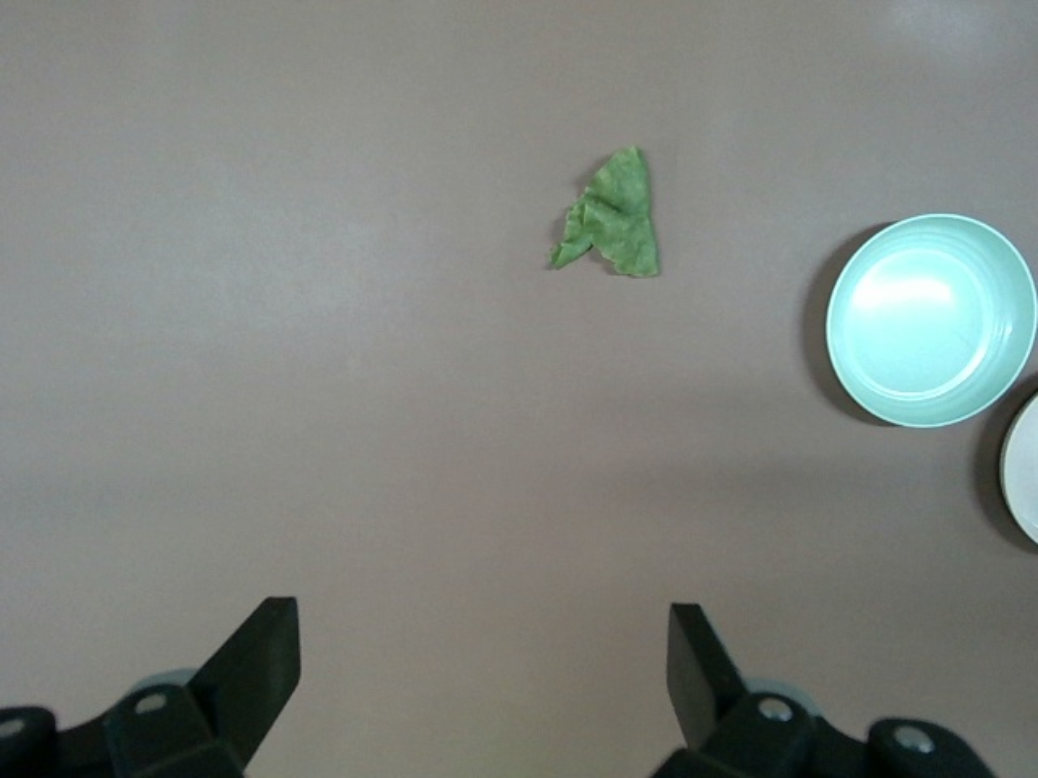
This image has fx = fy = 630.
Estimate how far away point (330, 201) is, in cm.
58.7
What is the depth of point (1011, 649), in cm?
64.8
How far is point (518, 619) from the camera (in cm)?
63.7
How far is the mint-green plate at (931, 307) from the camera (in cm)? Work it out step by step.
True size ≈ 19.9 cm
Opposite edges: (932, 214), (932, 427)
Apparent size = 427 − 214 = 213 px
Distance = focal length × true size / apparent size = 630 × 19.9 / 213 = 58.9 cm
